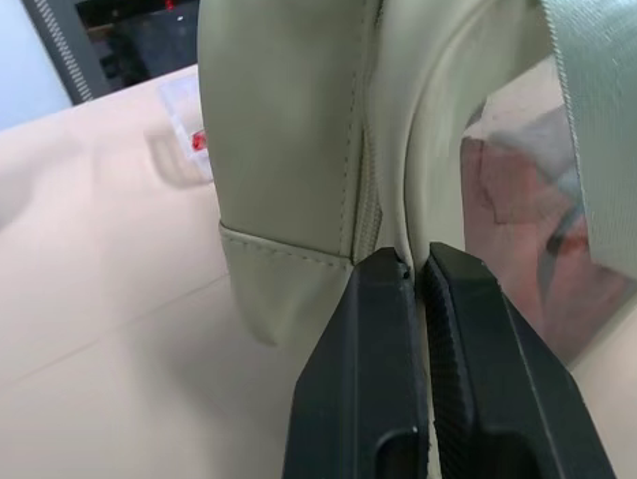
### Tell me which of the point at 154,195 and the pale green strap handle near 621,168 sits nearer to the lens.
pale green strap handle near 621,168

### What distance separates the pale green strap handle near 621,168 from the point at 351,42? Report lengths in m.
0.060

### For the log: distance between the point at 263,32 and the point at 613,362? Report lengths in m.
0.159

